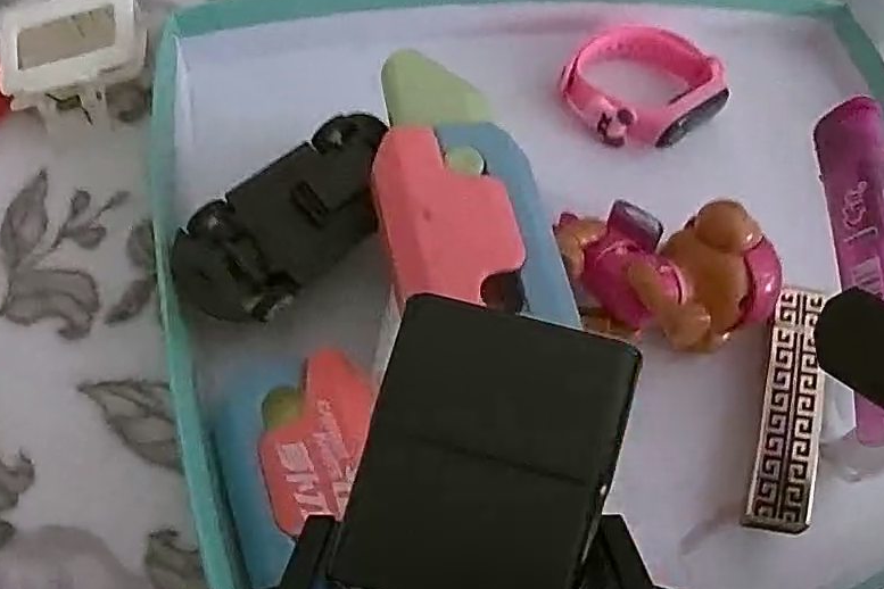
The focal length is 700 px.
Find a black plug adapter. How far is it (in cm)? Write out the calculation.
Location: (495, 434)
Edge pixels: (367, 437), (602, 504)
Apparent size = √((602 − 367)² + (504 − 437)²) = 244 px
True size ≈ 3.8 cm
Distance from the camera = focal length × true size / apparent size = 700 × 3.8 / 244 = 10.9 cm
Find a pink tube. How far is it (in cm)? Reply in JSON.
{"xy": [868, 218], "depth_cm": 13.3}
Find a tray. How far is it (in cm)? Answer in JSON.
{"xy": [255, 69], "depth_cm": 22.2}
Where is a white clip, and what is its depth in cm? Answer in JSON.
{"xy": [65, 49], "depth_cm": 19.3}
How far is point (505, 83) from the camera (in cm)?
23.8
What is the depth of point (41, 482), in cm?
17.4
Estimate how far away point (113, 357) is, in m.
0.189
